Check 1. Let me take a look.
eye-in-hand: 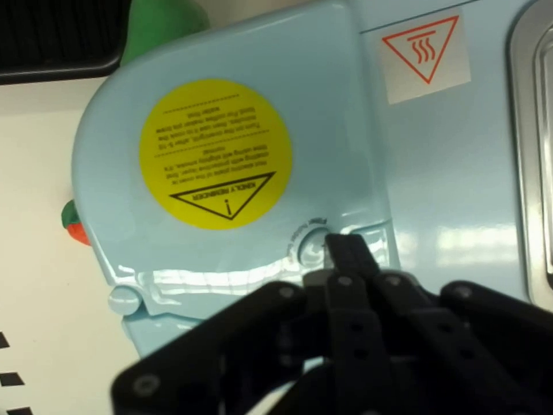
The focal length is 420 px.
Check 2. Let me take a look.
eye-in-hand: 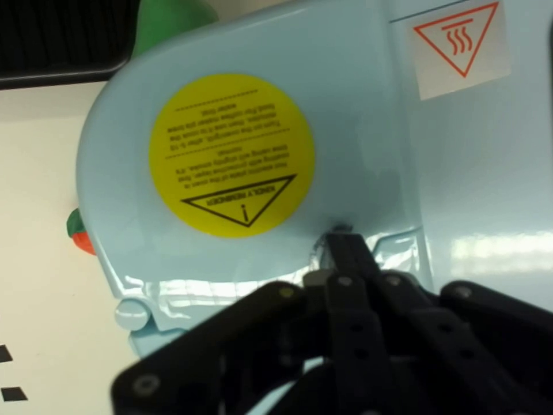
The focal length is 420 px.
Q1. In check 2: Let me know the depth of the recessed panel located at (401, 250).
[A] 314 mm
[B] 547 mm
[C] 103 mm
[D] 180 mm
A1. D

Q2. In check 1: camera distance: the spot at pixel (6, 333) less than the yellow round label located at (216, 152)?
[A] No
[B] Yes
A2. A

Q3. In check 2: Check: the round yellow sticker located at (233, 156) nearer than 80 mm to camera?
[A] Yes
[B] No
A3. B

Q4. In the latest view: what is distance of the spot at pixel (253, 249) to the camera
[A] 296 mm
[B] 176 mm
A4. B

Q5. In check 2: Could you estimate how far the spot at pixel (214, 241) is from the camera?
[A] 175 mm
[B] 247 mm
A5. A

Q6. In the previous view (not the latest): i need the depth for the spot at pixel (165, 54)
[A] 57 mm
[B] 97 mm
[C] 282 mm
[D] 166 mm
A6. D

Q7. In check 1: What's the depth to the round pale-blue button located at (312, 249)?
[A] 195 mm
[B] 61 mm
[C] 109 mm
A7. A

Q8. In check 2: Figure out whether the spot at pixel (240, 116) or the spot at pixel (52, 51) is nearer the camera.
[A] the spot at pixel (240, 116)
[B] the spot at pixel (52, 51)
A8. A

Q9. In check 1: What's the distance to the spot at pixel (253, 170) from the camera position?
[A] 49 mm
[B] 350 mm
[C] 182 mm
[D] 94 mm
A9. C

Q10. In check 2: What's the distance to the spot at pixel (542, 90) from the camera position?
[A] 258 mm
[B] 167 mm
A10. B

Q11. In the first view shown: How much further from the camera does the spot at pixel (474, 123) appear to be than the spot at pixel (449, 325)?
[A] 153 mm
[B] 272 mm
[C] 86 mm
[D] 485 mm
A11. C

